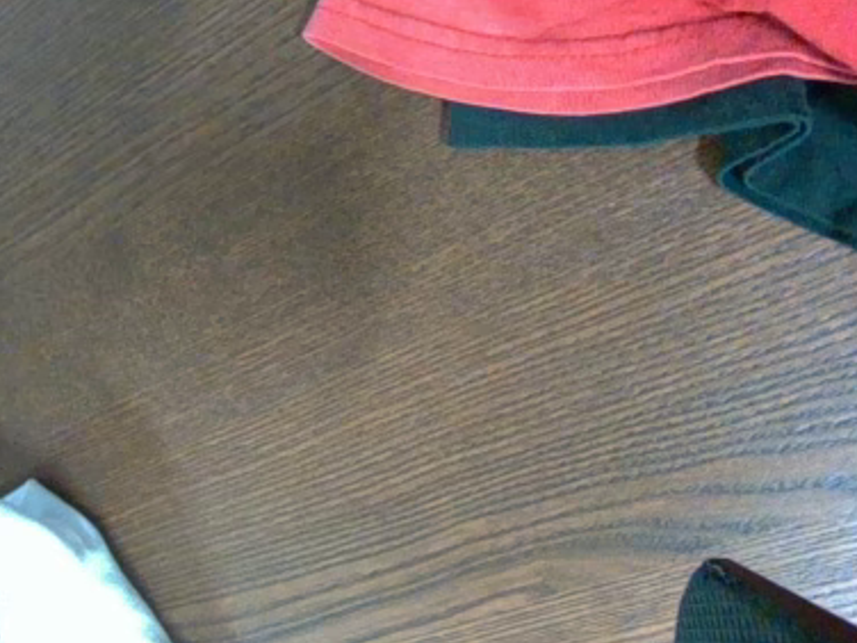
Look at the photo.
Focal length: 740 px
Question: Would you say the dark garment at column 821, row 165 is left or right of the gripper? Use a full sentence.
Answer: To bring the tool in line with the dark garment at column 821, row 165, nudge it right.

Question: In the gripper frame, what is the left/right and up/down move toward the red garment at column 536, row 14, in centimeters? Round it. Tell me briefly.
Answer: Move 6cm right and 6cm up.

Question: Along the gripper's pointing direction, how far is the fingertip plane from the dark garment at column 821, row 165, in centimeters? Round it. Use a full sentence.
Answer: Along where the gripper points, the separation between its tips and the dark garment at column 821, row 165 is 11cm.

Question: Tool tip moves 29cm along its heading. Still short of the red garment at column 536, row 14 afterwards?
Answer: no

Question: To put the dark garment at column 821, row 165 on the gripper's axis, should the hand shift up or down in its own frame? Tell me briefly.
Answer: Move the gripper up.

